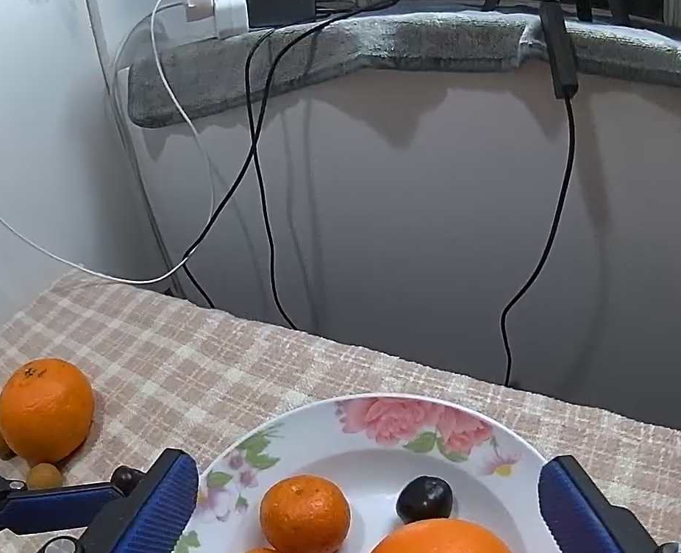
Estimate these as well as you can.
Work out how far pixel (590,204) is from the camera's viewpoint. Reply in plain English.
0.305 meters or so.
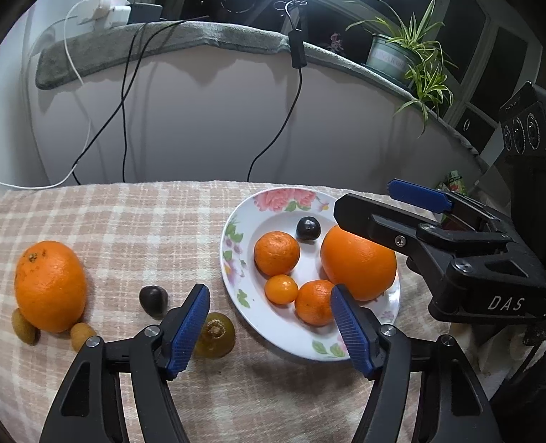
Work out how far pixel (431,111) is from the camera's viewpoint. Reply in plain English.
0.412 meters or so.
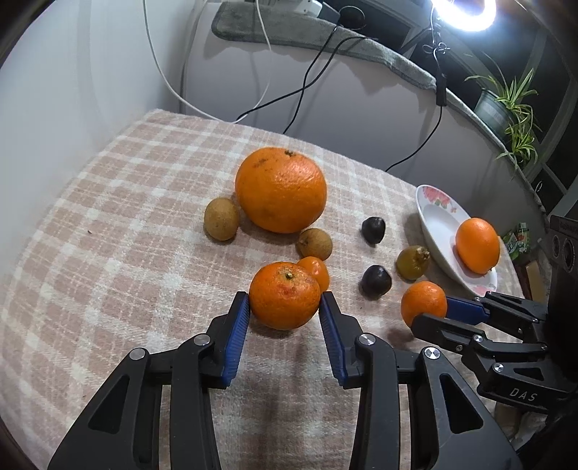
Work out how far pixel (254,153) is from the camera's viewpoint. Reply in plain English.
0.158 meters or so.
